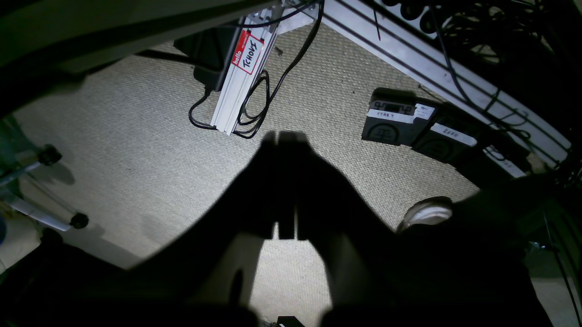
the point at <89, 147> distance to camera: 893 mm
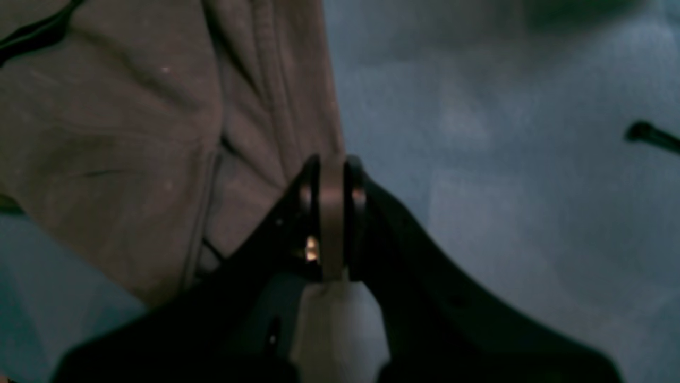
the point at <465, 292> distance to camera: 57 mm
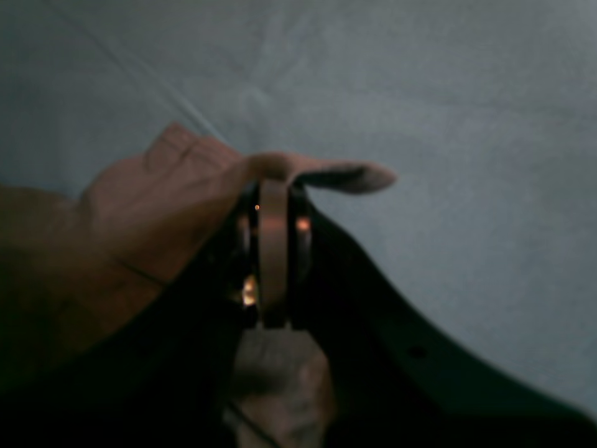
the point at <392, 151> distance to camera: 204 mm
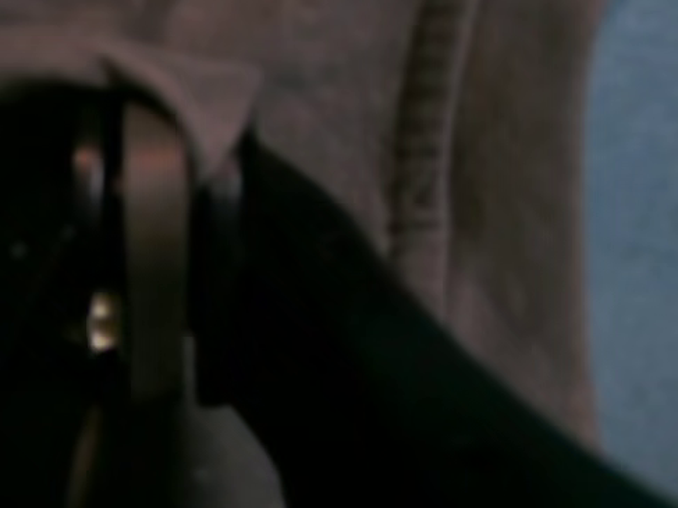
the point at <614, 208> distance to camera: 128 mm
